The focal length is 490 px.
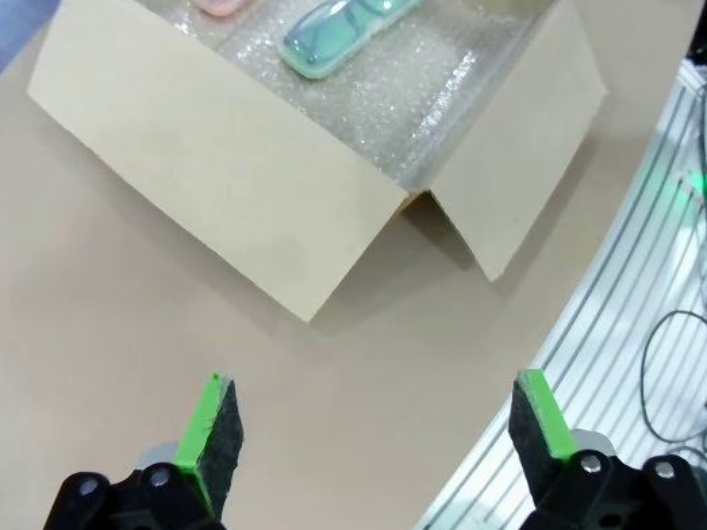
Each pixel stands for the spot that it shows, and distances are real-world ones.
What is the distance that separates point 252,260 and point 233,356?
8.6cm

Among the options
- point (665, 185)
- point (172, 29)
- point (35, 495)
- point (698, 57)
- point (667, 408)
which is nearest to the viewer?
point (172, 29)

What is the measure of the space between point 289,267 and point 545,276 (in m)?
0.241

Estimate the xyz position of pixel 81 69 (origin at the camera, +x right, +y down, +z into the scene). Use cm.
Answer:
(-22.7, -16.1, 34.2)

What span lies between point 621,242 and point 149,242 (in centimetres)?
59.4

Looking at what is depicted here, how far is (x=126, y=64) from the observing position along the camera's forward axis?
1.093 ft

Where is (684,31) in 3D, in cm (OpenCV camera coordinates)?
(46.2, -32.0, 51.5)

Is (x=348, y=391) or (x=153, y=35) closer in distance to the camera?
(x=153, y=35)

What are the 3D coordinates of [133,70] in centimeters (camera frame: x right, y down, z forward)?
(-17.1, -15.0, 33.4)

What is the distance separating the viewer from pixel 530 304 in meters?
0.433

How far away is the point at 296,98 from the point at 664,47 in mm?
482

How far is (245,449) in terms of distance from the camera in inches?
15.12

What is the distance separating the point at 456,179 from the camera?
32.8 cm

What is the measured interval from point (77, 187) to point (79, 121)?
61 mm

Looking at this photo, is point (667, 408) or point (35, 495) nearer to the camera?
point (35, 495)

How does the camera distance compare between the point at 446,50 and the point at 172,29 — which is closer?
the point at 172,29

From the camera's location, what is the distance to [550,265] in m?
0.441

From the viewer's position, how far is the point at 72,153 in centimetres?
39.0

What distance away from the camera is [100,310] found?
0.380m

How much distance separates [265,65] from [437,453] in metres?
0.379

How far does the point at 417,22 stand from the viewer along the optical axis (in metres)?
0.443

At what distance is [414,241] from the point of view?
0.425m

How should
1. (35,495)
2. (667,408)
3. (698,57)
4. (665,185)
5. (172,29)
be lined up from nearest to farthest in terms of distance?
1. (172,29)
2. (35,495)
3. (667,408)
4. (665,185)
5. (698,57)
